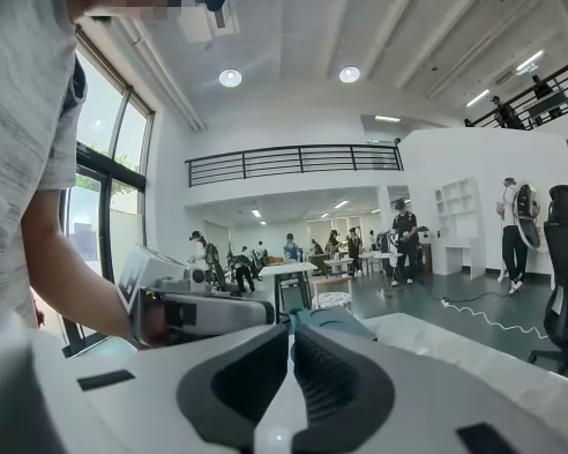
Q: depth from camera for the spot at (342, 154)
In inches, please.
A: ~177.2 inches.
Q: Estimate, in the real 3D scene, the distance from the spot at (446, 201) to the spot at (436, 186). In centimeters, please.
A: ~44.6 centimeters.
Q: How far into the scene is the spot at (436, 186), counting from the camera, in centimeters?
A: ~307.8 centimeters.
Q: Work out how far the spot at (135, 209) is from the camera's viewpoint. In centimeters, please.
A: ~285.7 centimeters.
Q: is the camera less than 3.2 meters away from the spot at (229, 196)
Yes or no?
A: No.
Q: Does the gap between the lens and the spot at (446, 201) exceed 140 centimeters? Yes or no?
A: Yes.
